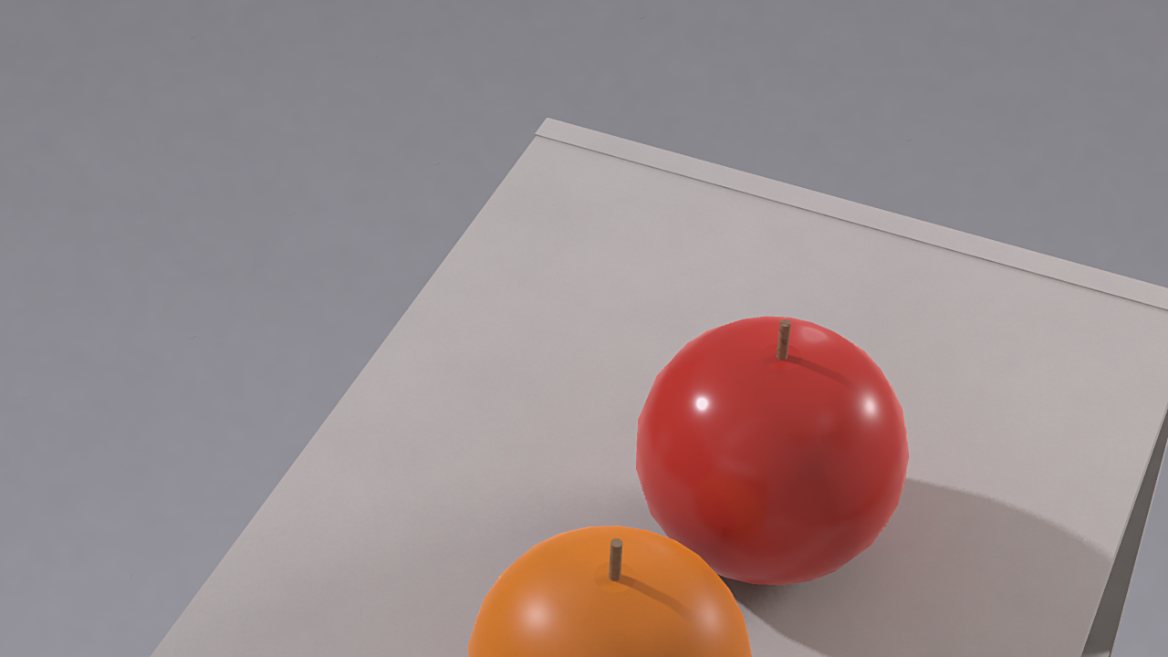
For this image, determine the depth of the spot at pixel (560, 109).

It's roughly 270.4 cm from the lens.

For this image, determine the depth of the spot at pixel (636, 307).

It's roughly 64.5 cm from the lens.

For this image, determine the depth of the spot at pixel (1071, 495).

It's roughly 59.6 cm from the lens.

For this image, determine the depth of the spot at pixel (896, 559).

It's roughly 57.7 cm from the lens.

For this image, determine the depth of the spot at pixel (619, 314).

It's roughly 64.2 cm from the lens.

